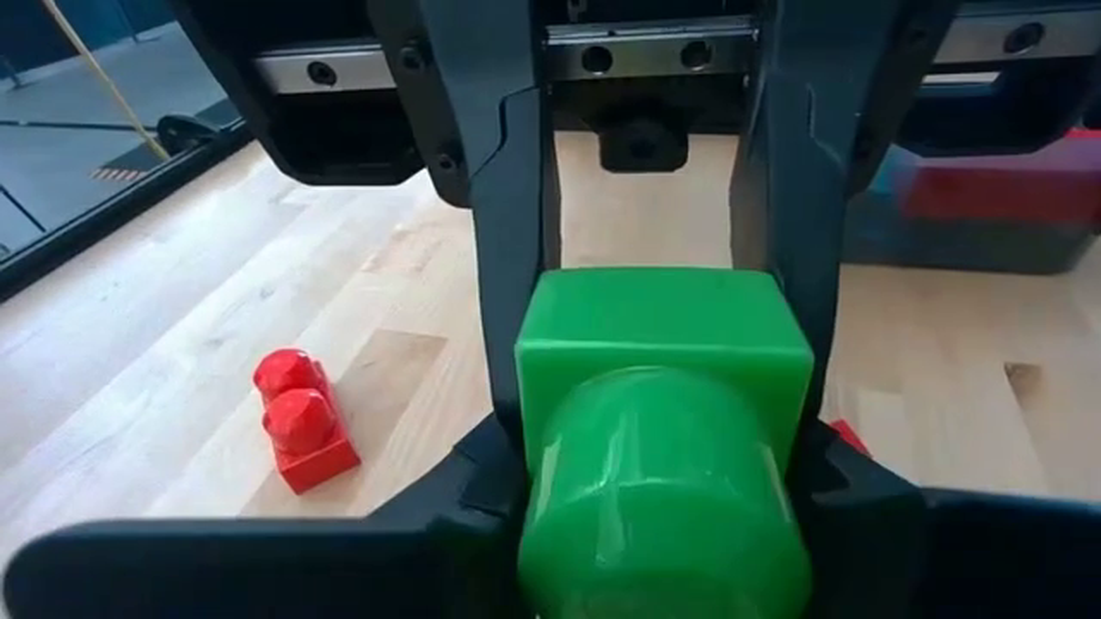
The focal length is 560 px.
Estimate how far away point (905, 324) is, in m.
0.30
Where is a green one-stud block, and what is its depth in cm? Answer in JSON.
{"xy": [663, 351], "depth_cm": 6.1}
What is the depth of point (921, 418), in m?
0.26
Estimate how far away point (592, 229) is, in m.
0.41
